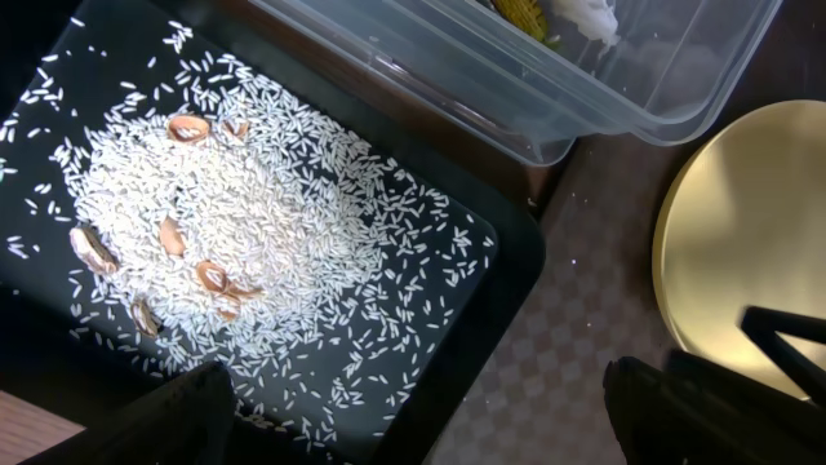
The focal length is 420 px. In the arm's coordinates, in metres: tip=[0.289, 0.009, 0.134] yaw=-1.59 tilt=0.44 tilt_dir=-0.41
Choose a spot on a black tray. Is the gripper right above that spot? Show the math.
Black tray: at (483, 320)
Going straight down, the gripper lands at: (369, 280)
Gap right in the picture ≈ 0.062 m
Gap up in the picture ≈ -0.022 m
Picture right, in the arm's axes = (cos(yaw), sin(yaw)) = (cos(-1.59), sin(-1.59)) = (-0.019, -1.000)
Picture up, in the arm's axes = (-sin(yaw), cos(yaw)) = (1.000, -0.019)
Move = gap right · picture right + gap up · picture up = 0.062 · (-0.019, -1.000) + (-0.022) · (1.000, -0.019) = (-0.023, -0.062) m
Target = tip + move = (0.289, 0.009) + (-0.023, -0.062) = (0.266, -0.053) m
Distance to move = √((-0.023)² + (-0.062)²) = 0.066 m
Lined up (within 0.02 m)? 0.066 ≥ 0.02, so no
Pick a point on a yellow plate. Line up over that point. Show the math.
Yellow plate: at (741, 224)
Going straight down, the gripper lands at: (369, 280)
Gap right in the picture ≈ 0.240 m
Gap up in the picture ≈ 0.033 m
Picture right, in the arm's axes = (cos(yaw), sin(yaw)) = (cos(-1.59), sin(-1.59)) = (-0.019, -1.000)
Picture up, in the arm's axes = (-sin(yaw), cos(yaw)) = (1.000, -0.019)
Move = gap right · picture right + gap up · picture up = 0.240 · (-0.019, -1.000) + 0.033 · (1.000, -0.019) = (0.028, -0.241) m
Target = tip + move = (0.289, 0.009) + (0.028, -0.241) = (0.317, -0.232) m
Distance to move = √(0.028² + (-0.241)²) = 0.243 m
Lined up to begin with (within 0.02 m)? 0.243 ≥ 0.02, so no
